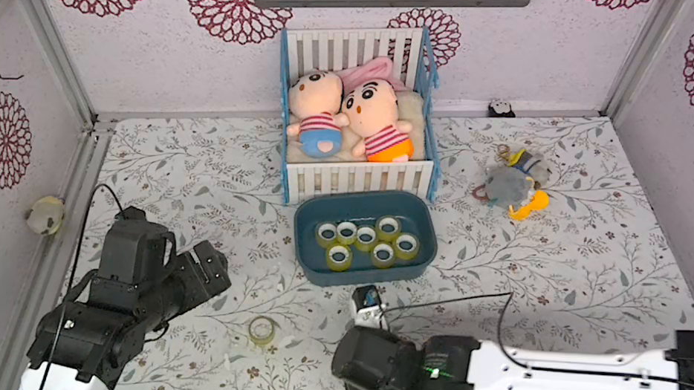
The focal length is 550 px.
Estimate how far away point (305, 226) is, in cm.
104.2
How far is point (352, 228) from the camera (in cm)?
101.2
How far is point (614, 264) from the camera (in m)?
1.00
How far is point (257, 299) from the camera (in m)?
0.96
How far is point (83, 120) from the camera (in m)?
1.26
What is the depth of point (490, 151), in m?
1.18
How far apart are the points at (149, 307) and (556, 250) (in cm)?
75.1
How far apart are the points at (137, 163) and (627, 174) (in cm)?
101.8
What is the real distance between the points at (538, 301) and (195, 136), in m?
0.76
